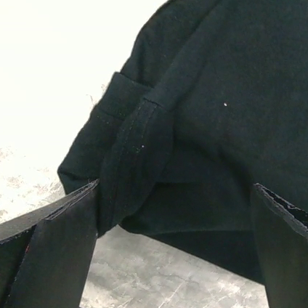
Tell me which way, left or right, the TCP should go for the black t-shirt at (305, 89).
right
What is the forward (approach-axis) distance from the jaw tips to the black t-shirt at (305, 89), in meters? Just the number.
0.056
